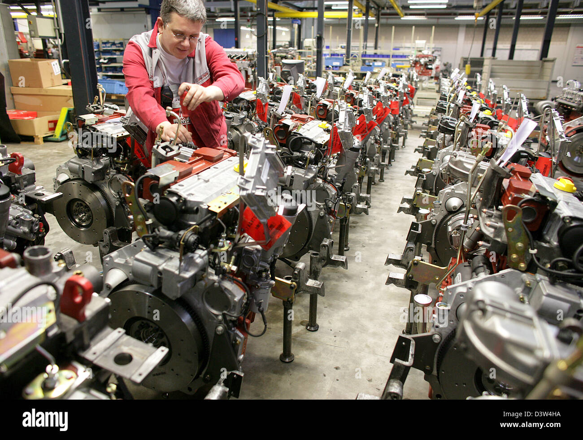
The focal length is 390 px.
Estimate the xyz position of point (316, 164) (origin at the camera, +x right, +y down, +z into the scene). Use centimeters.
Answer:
(22, -49, 341)

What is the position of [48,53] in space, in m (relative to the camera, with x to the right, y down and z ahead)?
(-6.69, -4.57, 10.62)

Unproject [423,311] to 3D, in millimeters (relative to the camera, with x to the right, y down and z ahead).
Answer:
(776, 542, 2275)

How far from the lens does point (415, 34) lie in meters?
21.6

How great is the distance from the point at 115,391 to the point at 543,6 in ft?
69.8

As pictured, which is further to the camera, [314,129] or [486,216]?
[314,129]

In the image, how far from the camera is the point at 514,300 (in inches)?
39.3

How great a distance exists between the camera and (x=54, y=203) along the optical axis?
3723 mm

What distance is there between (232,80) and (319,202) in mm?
1416

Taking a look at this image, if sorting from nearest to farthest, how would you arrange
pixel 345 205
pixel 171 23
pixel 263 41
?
1. pixel 171 23
2. pixel 345 205
3. pixel 263 41

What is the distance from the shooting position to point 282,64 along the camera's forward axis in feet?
28.1

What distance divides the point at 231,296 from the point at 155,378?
60 cm

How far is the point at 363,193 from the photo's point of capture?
19.2ft

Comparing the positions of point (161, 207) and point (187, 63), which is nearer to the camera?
point (161, 207)

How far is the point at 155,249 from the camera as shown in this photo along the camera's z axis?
1750mm

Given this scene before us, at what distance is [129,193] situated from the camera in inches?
80.4

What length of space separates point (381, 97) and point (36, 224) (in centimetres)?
537

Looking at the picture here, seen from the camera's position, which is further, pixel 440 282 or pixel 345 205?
pixel 345 205

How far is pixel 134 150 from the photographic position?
3.62 m

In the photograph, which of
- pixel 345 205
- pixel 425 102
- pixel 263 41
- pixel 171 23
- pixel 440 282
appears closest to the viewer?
pixel 171 23

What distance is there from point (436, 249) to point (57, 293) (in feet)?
9.51

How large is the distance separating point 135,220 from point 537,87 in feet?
41.8

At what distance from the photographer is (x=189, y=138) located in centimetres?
229
